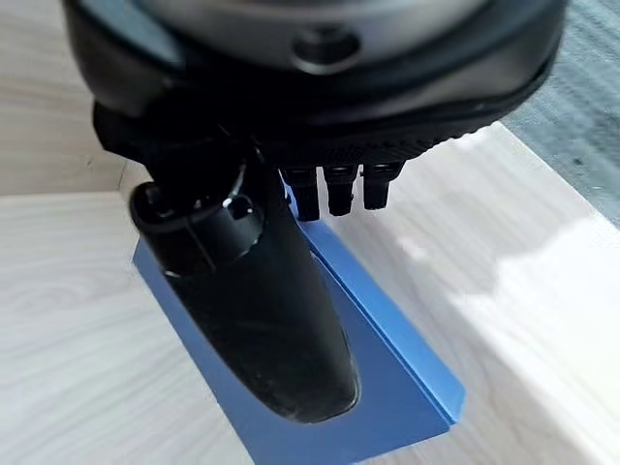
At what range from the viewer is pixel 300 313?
7.3 centimetres

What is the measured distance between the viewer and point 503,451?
19.9 centimetres

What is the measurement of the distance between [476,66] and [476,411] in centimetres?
23.3

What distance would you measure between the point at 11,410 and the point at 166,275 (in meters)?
0.290

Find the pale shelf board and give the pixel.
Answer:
[505,252]

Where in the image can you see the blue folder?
[388,387]

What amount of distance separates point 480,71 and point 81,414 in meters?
0.351

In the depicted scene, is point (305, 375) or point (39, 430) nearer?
point (305, 375)

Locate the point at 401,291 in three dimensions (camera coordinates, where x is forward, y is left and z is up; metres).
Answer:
(0.216, -0.070, -0.037)

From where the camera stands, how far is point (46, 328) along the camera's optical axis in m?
0.275

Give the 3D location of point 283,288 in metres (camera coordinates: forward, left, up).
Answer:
(0.068, 0.006, -0.011)

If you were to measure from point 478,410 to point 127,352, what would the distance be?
323 millimetres

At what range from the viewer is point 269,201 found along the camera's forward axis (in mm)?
63

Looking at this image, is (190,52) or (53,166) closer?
(190,52)

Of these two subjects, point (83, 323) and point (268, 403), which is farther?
point (83, 323)

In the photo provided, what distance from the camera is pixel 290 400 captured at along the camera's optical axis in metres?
0.088

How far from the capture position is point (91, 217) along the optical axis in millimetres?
373

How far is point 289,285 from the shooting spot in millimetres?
69

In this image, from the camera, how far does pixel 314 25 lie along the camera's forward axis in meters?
0.040
